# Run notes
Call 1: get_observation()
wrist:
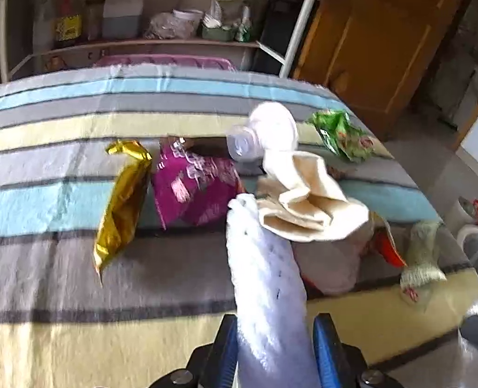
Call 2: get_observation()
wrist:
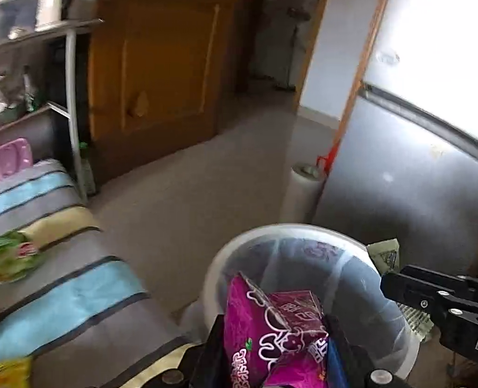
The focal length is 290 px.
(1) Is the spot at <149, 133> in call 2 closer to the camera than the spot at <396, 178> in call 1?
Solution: no
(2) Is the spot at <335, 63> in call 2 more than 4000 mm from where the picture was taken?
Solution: no
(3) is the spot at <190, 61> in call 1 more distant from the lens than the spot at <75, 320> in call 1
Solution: yes
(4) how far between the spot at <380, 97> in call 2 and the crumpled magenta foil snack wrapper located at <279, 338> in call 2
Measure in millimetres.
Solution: 674 mm
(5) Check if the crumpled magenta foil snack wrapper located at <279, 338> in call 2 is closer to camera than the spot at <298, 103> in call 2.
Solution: yes
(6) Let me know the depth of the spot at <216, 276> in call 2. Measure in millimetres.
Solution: 280 mm
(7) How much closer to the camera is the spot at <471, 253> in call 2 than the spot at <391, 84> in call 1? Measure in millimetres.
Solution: 780 mm
